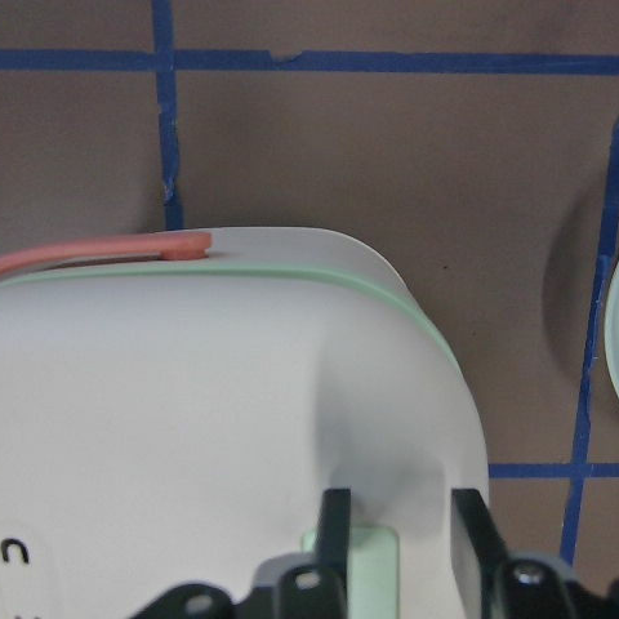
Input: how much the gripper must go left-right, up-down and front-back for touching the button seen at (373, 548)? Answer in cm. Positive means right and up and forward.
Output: (-1, -1, +1)
